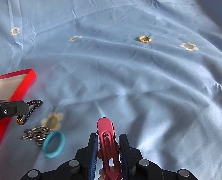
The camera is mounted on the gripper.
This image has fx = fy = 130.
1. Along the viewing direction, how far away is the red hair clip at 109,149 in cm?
roughly 10.5 cm
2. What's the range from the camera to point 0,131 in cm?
roughly 19.0 cm
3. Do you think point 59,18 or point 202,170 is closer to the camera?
point 202,170
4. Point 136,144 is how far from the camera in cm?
roughly 13.8 cm
